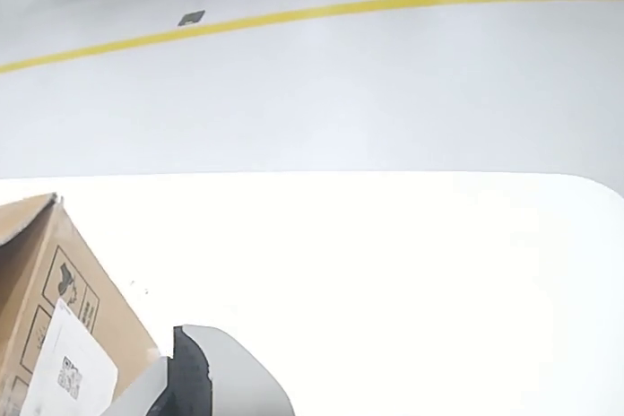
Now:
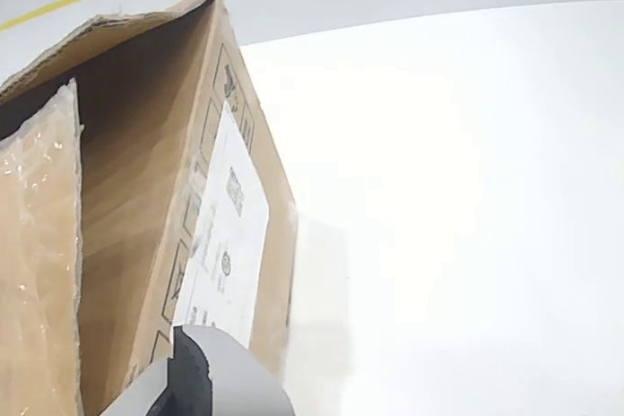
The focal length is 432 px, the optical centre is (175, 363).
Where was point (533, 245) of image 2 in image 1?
[359, 407]
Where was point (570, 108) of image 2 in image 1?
[395, 279]
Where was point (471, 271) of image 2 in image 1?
out of view
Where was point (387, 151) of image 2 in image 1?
[246, 302]
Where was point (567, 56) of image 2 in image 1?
[396, 228]
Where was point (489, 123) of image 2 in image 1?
[329, 286]
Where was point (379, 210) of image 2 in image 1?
hidden
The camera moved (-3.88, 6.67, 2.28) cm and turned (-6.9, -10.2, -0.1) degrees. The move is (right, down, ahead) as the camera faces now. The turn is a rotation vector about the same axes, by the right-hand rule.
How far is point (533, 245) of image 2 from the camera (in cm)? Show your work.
Match in image 1: (359, 407)
Lens distortion: too large to triangulate
Depth ≈ 23.5 cm
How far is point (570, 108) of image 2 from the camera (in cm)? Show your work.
Match in image 1: (395, 279)
Lens distortion: too large to triangulate
Depth ≈ 25.1 cm
